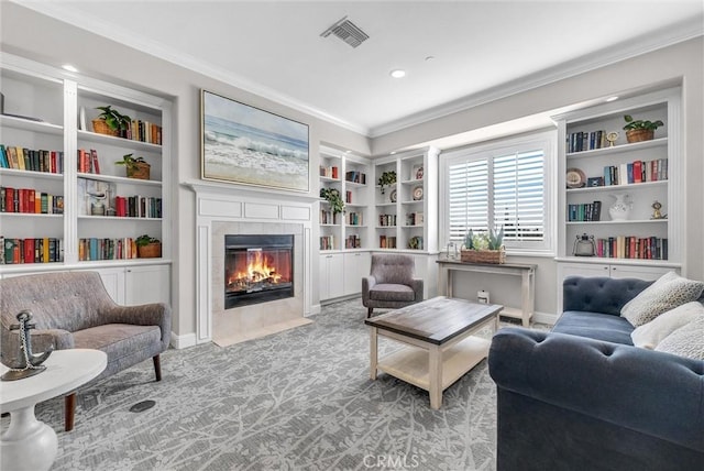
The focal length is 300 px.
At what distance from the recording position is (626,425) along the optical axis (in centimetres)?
96

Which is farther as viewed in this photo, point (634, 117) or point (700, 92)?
point (634, 117)

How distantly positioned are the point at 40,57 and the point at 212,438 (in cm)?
324

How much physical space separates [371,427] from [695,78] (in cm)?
404

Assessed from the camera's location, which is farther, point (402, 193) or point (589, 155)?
point (402, 193)

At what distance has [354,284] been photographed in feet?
17.8

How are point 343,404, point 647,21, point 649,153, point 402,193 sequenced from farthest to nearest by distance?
point 402,193, point 649,153, point 647,21, point 343,404

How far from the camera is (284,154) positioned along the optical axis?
4.00 m

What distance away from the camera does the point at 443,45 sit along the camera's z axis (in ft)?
9.57

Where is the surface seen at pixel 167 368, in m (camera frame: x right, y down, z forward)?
(-1.63, 1.17, 2.66)

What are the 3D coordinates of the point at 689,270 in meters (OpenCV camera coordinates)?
(3.08, 0.32, 2.75)

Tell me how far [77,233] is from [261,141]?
209 cm

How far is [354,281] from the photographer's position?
5.42 metres

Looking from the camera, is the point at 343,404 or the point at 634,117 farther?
the point at 634,117

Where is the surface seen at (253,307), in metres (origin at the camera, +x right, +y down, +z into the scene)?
(-1.22, 0.90, 3.74)

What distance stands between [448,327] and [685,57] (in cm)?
330

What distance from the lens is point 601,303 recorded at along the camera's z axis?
104 inches

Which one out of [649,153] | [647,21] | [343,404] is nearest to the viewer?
[343,404]

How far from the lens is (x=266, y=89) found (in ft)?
12.4

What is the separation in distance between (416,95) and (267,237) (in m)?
2.71

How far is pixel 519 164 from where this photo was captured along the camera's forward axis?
169 inches

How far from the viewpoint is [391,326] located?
2.35m

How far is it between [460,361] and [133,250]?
136 inches
